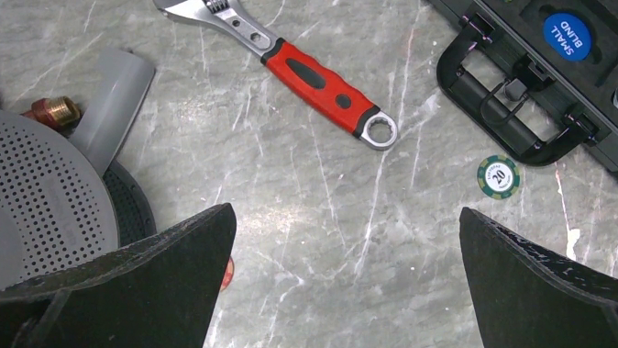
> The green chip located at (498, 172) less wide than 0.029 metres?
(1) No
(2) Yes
1
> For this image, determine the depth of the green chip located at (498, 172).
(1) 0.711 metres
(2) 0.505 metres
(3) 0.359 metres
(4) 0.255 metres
3
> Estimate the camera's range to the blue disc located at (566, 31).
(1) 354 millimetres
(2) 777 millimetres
1
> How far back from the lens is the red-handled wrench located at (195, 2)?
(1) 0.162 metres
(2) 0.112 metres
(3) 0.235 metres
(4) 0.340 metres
4
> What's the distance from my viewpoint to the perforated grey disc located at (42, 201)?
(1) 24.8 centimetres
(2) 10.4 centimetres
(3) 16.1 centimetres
1
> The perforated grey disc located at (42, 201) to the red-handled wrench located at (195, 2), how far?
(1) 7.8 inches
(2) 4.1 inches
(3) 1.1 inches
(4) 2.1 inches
1
